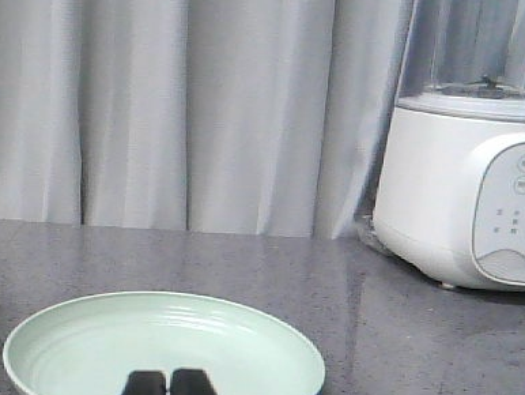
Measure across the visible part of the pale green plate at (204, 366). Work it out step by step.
Physical size ≈ 19.1 cm
Opposite edges: (3, 362), (325, 370)
Size in the image = √((325 - 3)² + (370 - 362)²) = 322 px
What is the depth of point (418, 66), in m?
0.751
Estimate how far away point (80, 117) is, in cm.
78.7
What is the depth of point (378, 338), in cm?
53.4
